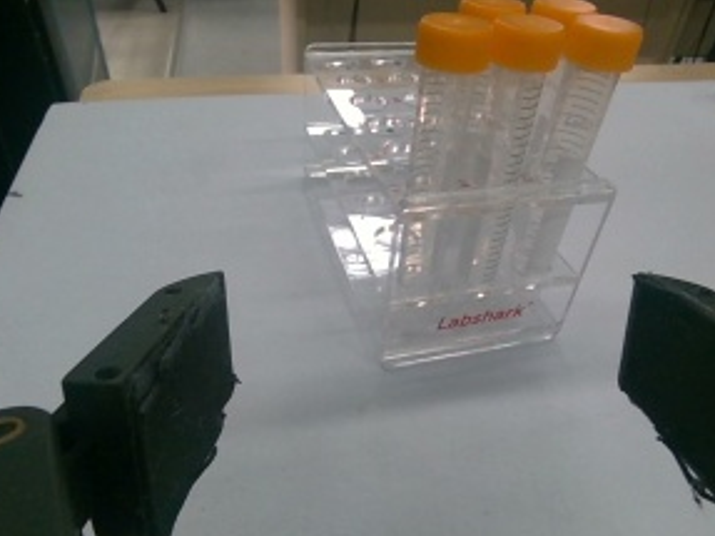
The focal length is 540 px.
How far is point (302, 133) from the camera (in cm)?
36.6
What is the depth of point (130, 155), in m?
0.328
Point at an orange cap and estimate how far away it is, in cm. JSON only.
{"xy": [454, 41], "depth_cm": 14.3}
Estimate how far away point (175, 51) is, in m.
2.492
